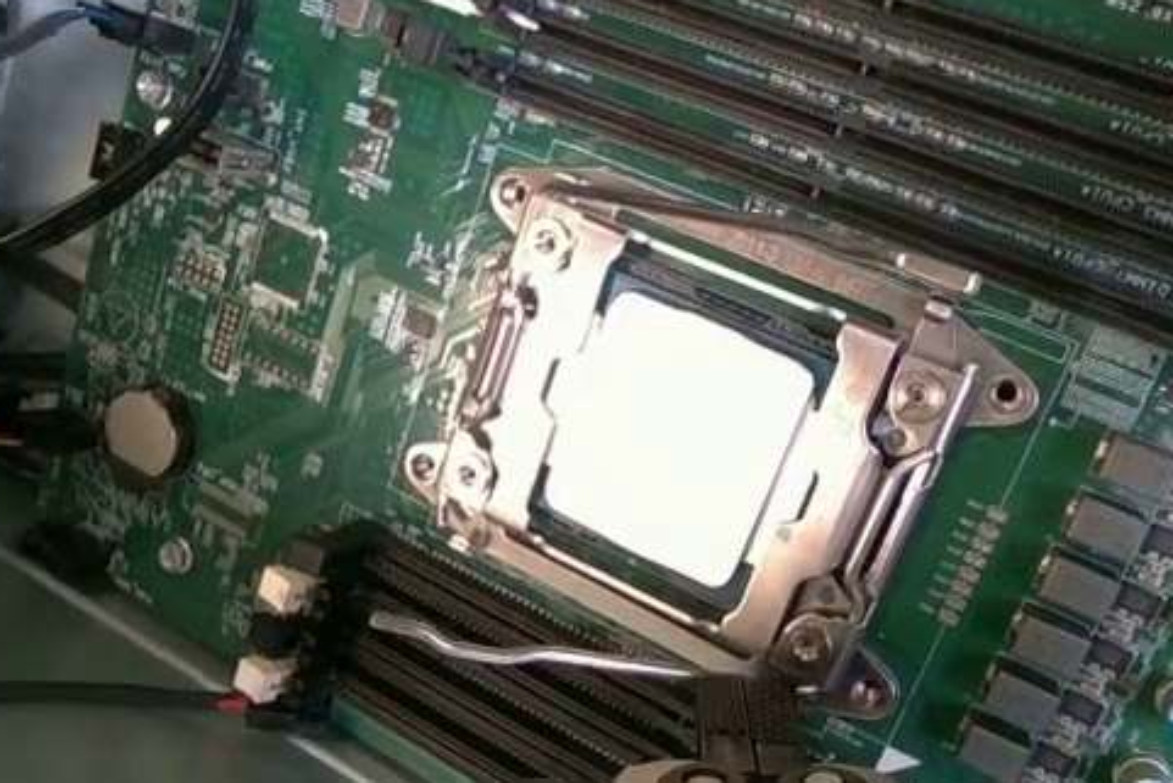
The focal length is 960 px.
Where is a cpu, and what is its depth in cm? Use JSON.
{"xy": [679, 432], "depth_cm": 16.3}
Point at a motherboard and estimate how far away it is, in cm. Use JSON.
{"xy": [1157, 381], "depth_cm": 14.5}
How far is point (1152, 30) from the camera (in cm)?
14.0
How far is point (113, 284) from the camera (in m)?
0.211
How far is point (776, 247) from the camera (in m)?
0.159
